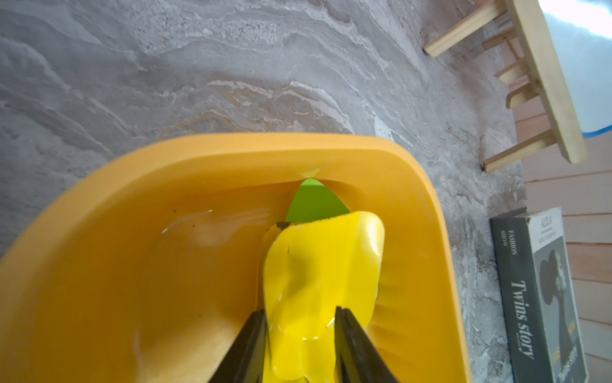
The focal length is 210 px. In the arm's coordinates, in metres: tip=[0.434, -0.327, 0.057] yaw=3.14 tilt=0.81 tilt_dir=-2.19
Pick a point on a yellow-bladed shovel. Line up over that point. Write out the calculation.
Yellow-bladed shovel: at (318, 264)
Going straight down, the gripper lands at: (292, 312)
Gap right in the image ≈ 0.011 m
Gap up in the image ≈ 0.020 m
Image right, in the arm's axes = (cos(yaw), sin(yaw)) = (cos(3.14), sin(3.14)) = (-1.000, 0.002)
Image up, in the arm's axes = (-sin(yaw), cos(yaw)) = (-0.002, -1.000)
Move = gap right · image right + gap up · image up = 0.011 · (-1.000, 0.002) + 0.020 · (-0.002, -1.000) = (-0.011, -0.020) m
Target = tip + move = (0.434, -0.327) + (-0.011, -0.020) = (0.423, -0.347) m
Length of the move = √((-0.011)² + (-0.020)²) = 0.023 m
Lined up to begin with (within 0.02 m)? 0.023 ≥ 0.02, so no
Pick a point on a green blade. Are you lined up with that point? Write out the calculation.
Green blade: at (314, 202)
Going straight down, the gripper lands at: (292, 312)
Gap right in the image ≈ 0.021 m
Gap up in the image ≈ 0.051 m
Image right, in the arm's axes = (cos(yaw), sin(yaw)) = (cos(3.14), sin(3.14)) = (-1.000, 0.002)
Image up, in the arm's axes = (-sin(yaw), cos(yaw)) = (-0.002, -1.000)
Move = gap right · image right + gap up · image up = 0.021 · (-1.000, 0.002) + 0.051 · (-0.002, -1.000) = (-0.021, -0.051) m
Target = tip + move = (0.434, -0.327) + (-0.021, -0.051) = (0.413, -0.378) m
Length of the move = √((-0.021)² + (-0.051)²) = 0.055 m
Lined up (within 0.02 m)? 0.055 ≥ 0.02, so no
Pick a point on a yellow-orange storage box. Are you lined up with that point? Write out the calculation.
Yellow-orange storage box: at (265, 146)
Going straight down, the gripper lands at: (292, 312)
Gap right in the image ≈ -0.027 m
Gap up in the image ≈ 0.061 m
Image right, in the arm's axes = (cos(yaw), sin(yaw)) = (cos(3.14), sin(3.14)) = (-1.000, 0.002)
Image up, in the arm's axes = (-sin(yaw), cos(yaw)) = (-0.002, -1.000)
Move = gap right · image right + gap up · image up = -0.027 · (-1.000, 0.002) + 0.061 · (-0.002, -1.000) = (0.027, -0.061) m
Target = tip + move = (0.434, -0.327) + (0.027, -0.061) = (0.461, -0.388) m
Length of the move = √(0.027² + (-0.061)²) = 0.067 m
Lined up (within 0.02 m)? 0.067 ≥ 0.02, so no
